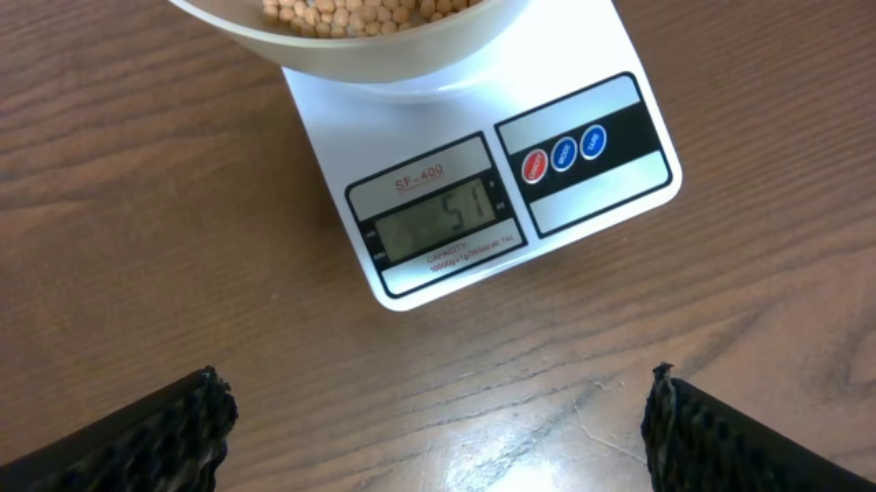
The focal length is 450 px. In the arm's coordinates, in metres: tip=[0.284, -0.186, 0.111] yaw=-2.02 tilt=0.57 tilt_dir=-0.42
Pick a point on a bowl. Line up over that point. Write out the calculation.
Bowl: at (403, 55)
Where the gripper would land: (443, 344)
Gap right in the picture: about -0.012 m
Gap up in the picture: about 0.094 m
Picture right, in the arm's axes = (cos(yaw), sin(yaw)) = (cos(-2.02), sin(-2.02)) = (-0.434, -0.901)
Picture up, in the arm's axes = (-sin(yaw), cos(yaw)) = (0.901, -0.434)
Move = gap right * picture right + gap up * picture up = -0.012 * (-0.434, -0.901) + 0.094 * (0.901, -0.434) = (0.090, -0.030) m
Goal = tip + move = (0.284, -0.186) + (0.090, -0.030) = (0.374, -0.216) m
Distance to move = sqrt(0.090^2 + (-0.030)^2) = 0.095 m
Already lined up (within 0.02 m)? 0.095 >= 0.02, so no
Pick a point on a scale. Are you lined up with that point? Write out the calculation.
Scale: at (490, 157)
Where the gripper would land: (443, 344)
Gap right in the picture: about 0.020 m
Gap up in the picture: about 0.085 m
Picture right, in the arm's axes = (cos(yaw), sin(yaw)) = (cos(-2.02), sin(-2.02)) = (-0.434, -0.901)
Picture up, in the arm's axes = (-sin(yaw), cos(yaw)) = (0.901, -0.434)
Move = gap right * picture right + gap up * picture up = 0.020 * (-0.434, -0.901) + 0.085 * (0.901, -0.434) = (0.068, -0.055) m
Goal = tip + move = (0.284, -0.186) + (0.068, -0.055) = (0.352, -0.241) m
Distance to move = sqrt(0.068^2 + (-0.055)^2) = 0.087 m
Lined up (within 0.02 m)? 0.087 >= 0.02, so no
